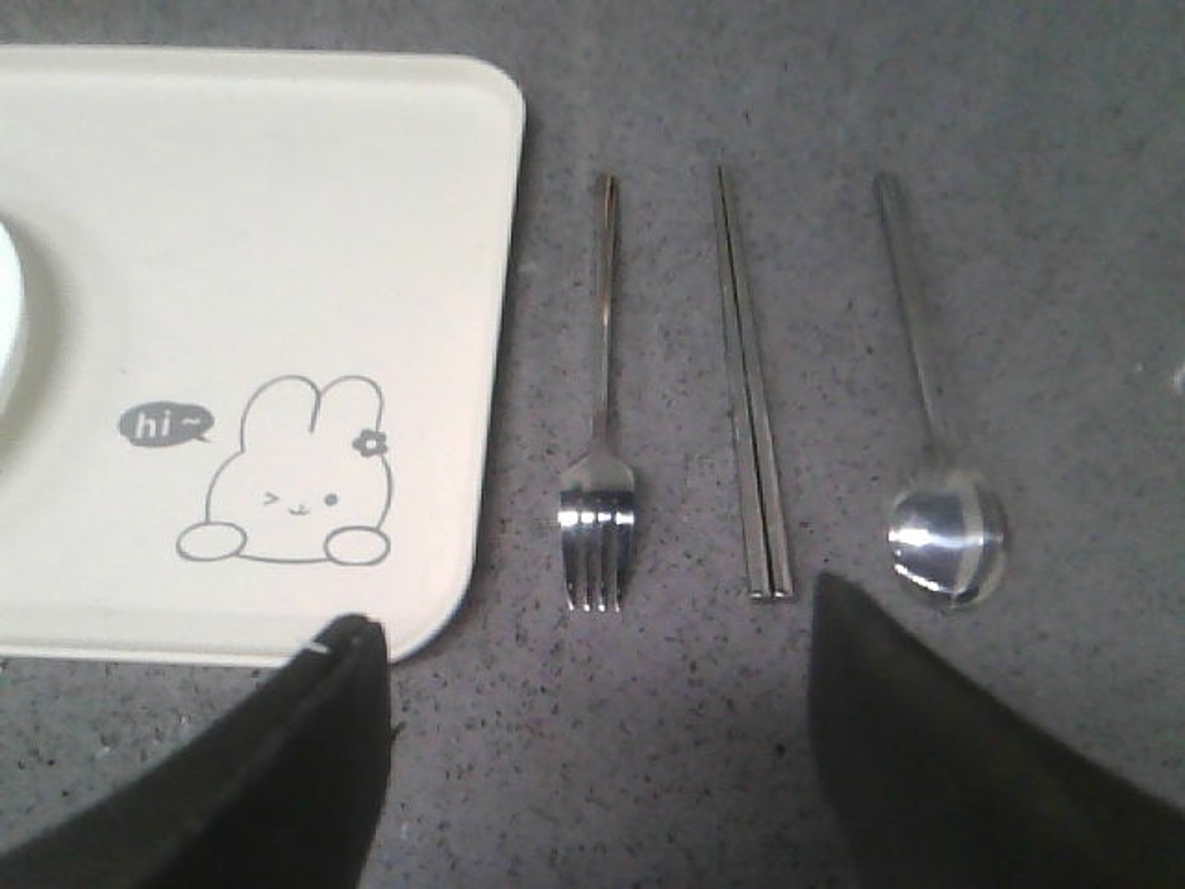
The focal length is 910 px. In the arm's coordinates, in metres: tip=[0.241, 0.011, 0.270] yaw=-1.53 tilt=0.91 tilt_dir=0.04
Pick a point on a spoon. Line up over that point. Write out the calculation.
Spoon: pixel (948, 526)
Going straight down, the gripper lands at: (616, 840)
Error right in the image ≈ 0.110 m
Error up in the image ≈ 0.091 m
Image right, in the arm's axes = (cos(yaw), sin(yaw)) = (cos(-1.53), sin(-1.53)) = (0.041, -0.999)
Image up, in the arm's axes = (-sin(yaw), cos(yaw)) = (0.999, 0.041)
Move = error right · image right + error up · image up = 0.110 · (0.041, -0.999) + 0.091 · (0.999, 0.041) = (0.095, -0.106) m
Goal = tip + move = (0.241, 0.011) + (0.095, -0.106) = (0.336, -0.095) m
Distance to move = √(0.095² + (-0.106)²) = 0.142 m
Lined up before moving (within 0.02 m)? 0.142 ≥ 0.02, so no
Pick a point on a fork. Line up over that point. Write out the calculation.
Fork: pixel (595, 513)
Going straight down, the gripper lands at: (616, 840)
Error right in the image ≈ -0.003 m
Error up in the image ≈ 0.096 m
Image right, in the arm's axes = (cos(yaw), sin(yaw)) = (cos(-1.53), sin(-1.53)) = (0.041, -0.999)
Image up, in the arm's axes = (-sin(yaw), cos(yaw)) = (0.999, 0.041)
Move = error right · image right + error up · image up = -0.003 · (0.041, -0.999) + 0.096 · (0.999, 0.041) = (0.096, 0.007) m
Goal = tip + move = (0.241, 0.011) + (0.096, 0.007) = (0.337, 0.018) m
Distance to move = √(0.096² + 0.007²) = 0.096 m
Lined up before moving (within 0.02 m)? 0.096 ≥ 0.02, so no
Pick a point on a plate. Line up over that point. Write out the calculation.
Plate: pixel (261, 236)
Going straight down, the gripper lands at: (616, 840)
Error right in the image ≈ -0.130 m
Error up in the image ≈ 0.216 m
Image right, in the arm's axes = (cos(yaw), sin(yaw)) = (cos(-1.53), sin(-1.53)) = (0.041, -0.999)
Image up, in the arm's axes = (-sin(yaw), cos(yaw)) = (0.999, 0.041)
Move = error right · image right + error up · image up = -0.130 · (0.041, -0.999) + 0.216 · (0.999, 0.041) = (0.210, 0.139) m
Goal = tip + move = (0.241, 0.011) + (0.210, 0.139) = (0.451, 0.150) m
Distance to move = √(0.210² + 0.139²) = 0.252 m
Lined up before moving (within 0.02 m)? 0.252 ≥ 0.02, so no
